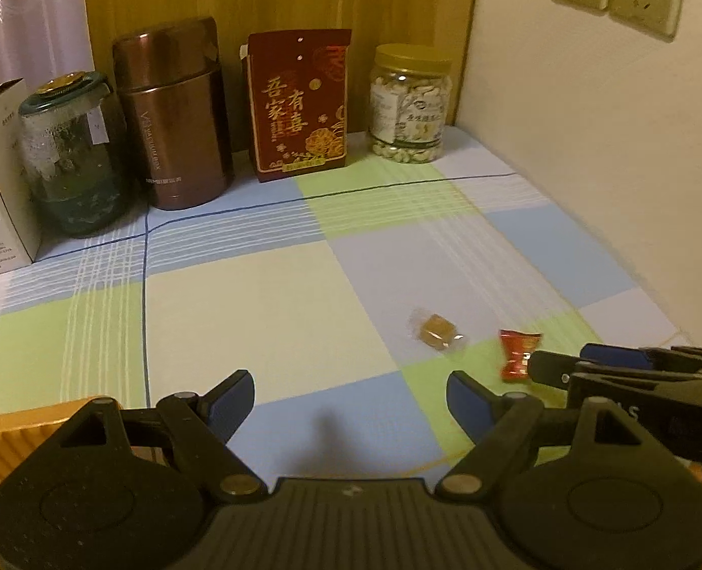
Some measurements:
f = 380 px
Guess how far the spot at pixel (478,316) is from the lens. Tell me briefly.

Close to 11.3 inches.

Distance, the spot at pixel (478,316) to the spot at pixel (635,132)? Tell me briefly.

Looks like 10.4 inches.

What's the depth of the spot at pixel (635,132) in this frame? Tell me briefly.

The camera is 11.1 inches from the spot at pixel (635,132).

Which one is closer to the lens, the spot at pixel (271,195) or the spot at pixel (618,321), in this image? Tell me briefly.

It looks like the spot at pixel (618,321) is nearer.

